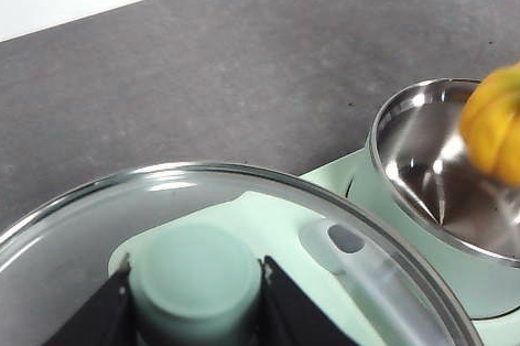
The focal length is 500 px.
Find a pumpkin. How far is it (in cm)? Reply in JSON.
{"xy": [500, 118], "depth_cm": 31.3}
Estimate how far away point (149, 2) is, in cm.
67.8
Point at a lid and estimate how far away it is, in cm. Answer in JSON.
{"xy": [38, 272], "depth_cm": 16.5}
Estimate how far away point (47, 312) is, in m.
0.159
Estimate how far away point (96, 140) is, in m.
0.527
